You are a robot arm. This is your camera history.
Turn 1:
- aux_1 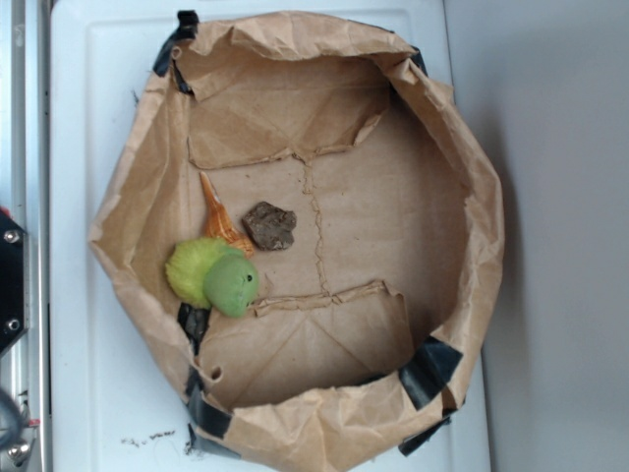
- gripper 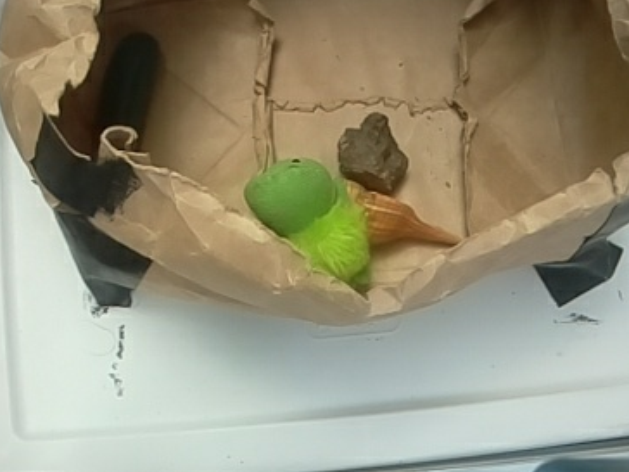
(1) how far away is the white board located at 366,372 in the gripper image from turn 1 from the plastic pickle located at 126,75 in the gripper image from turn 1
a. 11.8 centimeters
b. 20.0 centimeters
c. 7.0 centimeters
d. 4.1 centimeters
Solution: b
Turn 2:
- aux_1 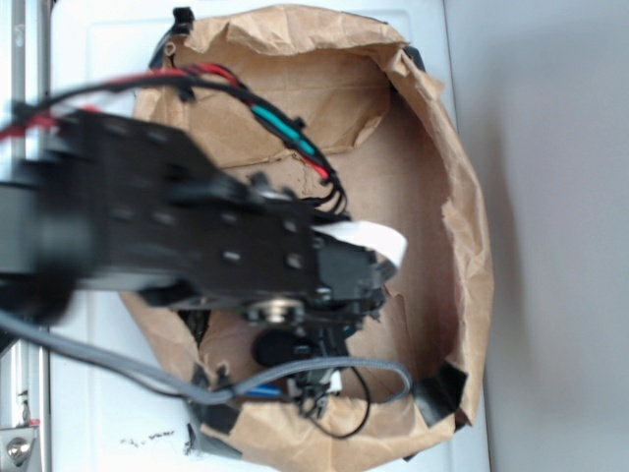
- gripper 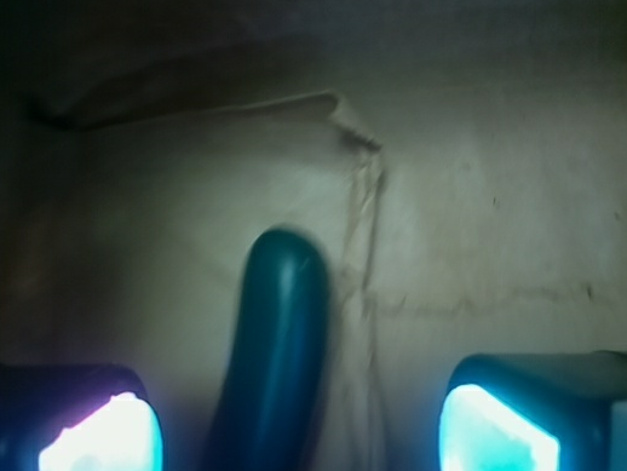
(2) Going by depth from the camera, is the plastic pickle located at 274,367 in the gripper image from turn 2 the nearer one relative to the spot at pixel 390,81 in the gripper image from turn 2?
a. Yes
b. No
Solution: a
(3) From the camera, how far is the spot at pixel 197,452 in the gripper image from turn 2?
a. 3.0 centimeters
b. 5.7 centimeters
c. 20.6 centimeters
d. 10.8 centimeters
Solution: d
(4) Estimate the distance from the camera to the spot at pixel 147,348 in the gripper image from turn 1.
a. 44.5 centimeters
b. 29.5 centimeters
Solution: b
